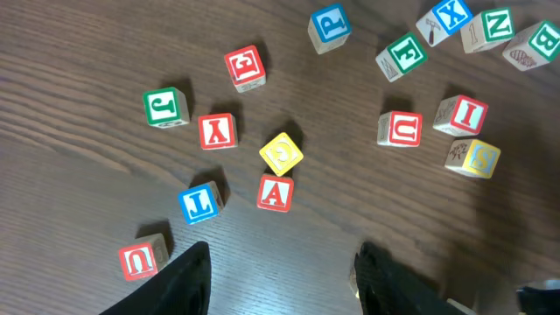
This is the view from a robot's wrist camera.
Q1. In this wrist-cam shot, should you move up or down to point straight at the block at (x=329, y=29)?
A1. Up.

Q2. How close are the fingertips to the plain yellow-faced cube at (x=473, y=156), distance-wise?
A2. 9.9 inches.

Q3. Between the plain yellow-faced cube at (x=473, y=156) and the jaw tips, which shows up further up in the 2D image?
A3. The plain yellow-faced cube at (x=473, y=156).

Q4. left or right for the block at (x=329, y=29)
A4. Right.

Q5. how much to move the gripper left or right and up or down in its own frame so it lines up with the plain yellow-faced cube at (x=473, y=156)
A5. 7.1 inches to the right, then 1.7 inches down.

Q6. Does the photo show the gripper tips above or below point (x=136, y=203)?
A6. Below.

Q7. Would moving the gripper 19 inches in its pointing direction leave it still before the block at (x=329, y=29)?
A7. No.

